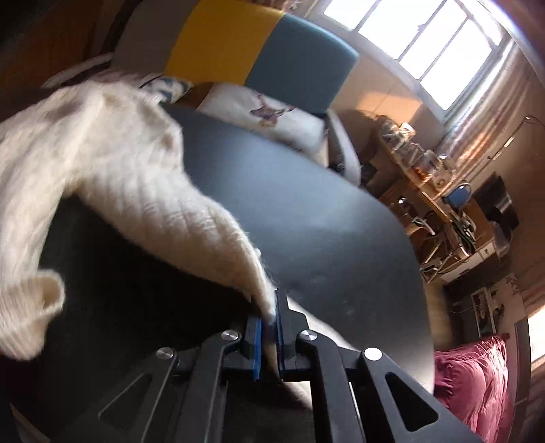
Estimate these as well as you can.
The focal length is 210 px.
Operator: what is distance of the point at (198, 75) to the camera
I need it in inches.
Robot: Estimated at 26.5 in.
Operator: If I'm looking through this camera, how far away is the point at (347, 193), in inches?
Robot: The point at (347, 193) sits about 13.4 in away.
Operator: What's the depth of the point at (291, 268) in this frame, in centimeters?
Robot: That's 21.5 cm.
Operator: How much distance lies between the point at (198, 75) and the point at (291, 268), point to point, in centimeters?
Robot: Best guess: 93.0 cm.
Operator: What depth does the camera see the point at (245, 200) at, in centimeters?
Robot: 23.6 cm or so.
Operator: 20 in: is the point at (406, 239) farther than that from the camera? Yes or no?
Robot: no
